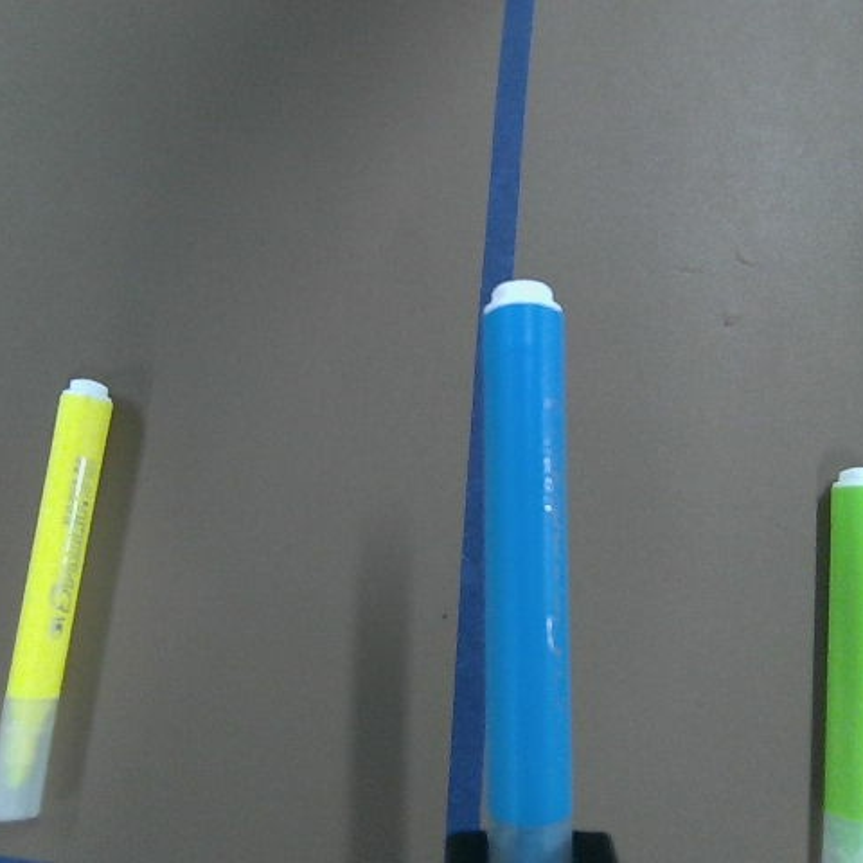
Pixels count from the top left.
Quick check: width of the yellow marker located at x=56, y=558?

16 millimeters

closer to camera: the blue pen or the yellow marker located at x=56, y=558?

the blue pen

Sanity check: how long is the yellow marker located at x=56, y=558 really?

135 millimeters

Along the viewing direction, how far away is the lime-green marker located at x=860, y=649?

233 millimeters

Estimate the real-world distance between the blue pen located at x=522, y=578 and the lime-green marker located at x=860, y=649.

138 millimeters

